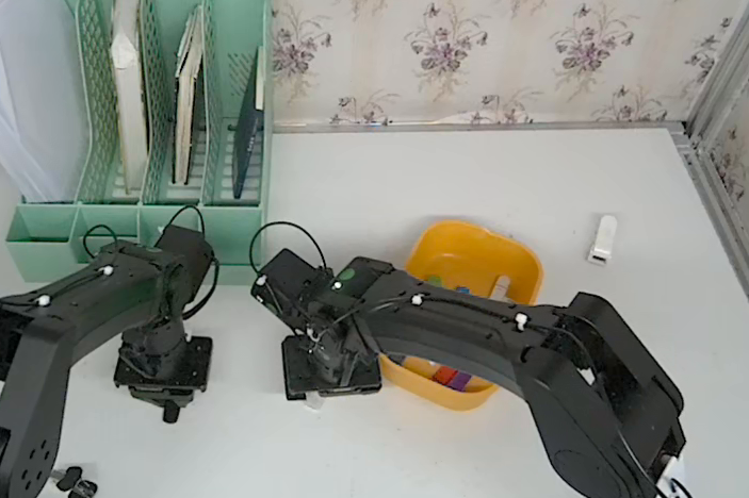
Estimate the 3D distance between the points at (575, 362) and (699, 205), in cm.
68.7
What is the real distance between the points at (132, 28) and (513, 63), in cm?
58.0
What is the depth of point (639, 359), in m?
0.56
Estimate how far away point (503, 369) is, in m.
0.57
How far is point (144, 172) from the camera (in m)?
1.06
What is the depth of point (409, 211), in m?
1.13
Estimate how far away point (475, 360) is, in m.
0.60
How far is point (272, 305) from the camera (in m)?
0.79
